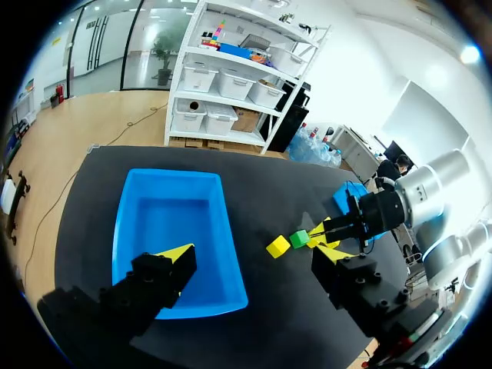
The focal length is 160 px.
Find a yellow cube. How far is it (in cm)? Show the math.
Location: (279, 246)
Edges: (270, 254), (286, 239)
Span in the image = √((286 - 270)² + (254 - 239)²) = 22 px
True span ≈ 4.3 cm
Distance = focal length · true span / span in the image = 160 · 4.3 / 22 = 31.3 cm
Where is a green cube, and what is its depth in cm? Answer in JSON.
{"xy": [300, 238], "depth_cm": 32.2}
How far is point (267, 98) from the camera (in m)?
1.367
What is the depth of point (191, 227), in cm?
27.5
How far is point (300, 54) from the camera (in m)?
1.353
